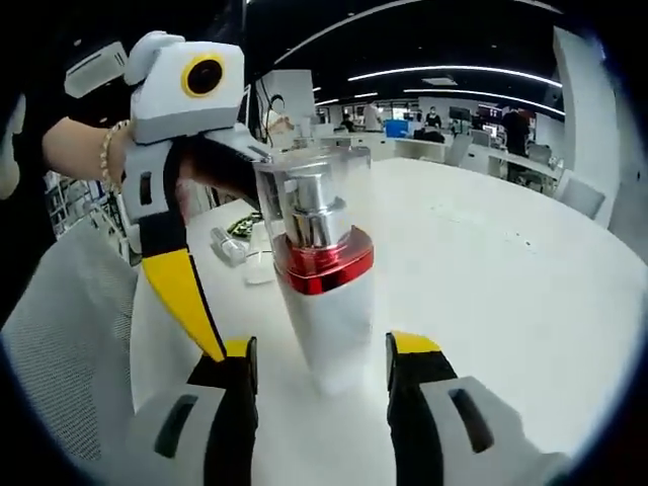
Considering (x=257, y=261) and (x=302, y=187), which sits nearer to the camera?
(x=302, y=187)

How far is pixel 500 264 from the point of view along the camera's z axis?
23.4 centimetres

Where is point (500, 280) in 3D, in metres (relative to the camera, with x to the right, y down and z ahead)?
(0.241, 0.050, 0.209)

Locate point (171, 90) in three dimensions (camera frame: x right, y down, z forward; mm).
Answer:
(-82, -84, 72)

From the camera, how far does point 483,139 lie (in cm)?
265.2

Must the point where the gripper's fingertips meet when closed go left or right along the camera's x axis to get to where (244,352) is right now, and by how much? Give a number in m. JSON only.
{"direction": "left", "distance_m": 0.046}

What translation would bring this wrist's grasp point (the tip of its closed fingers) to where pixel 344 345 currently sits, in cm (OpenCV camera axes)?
(0.1, -0.4, -2.8)

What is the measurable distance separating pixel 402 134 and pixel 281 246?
9.545ft

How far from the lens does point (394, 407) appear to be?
62 mm

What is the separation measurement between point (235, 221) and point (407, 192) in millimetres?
442

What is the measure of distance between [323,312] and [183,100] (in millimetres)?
134

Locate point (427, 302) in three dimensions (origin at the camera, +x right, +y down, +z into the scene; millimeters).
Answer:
(118, 65, 210)

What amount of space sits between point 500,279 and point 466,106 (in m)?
6.50

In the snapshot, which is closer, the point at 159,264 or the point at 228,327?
the point at 159,264

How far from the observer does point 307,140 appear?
3623 millimetres

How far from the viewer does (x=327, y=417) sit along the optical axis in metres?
0.12

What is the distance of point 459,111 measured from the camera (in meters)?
3.89

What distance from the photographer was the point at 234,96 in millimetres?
109

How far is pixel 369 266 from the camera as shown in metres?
0.08

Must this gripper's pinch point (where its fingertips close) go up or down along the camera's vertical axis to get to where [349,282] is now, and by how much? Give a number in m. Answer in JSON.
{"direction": "up", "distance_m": 0.041}

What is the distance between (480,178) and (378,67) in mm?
5179

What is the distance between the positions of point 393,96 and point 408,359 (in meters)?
6.48

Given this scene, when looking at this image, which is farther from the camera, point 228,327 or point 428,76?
point 428,76

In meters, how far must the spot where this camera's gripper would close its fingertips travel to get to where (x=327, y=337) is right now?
0.04

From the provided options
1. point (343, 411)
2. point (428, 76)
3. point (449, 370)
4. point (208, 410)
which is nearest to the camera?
point (208, 410)

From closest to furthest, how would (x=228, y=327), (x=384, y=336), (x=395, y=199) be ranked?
1. (x=384, y=336)
2. (x=228, y=327)
3. (x=395, y=199)

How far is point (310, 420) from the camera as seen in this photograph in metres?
0.12
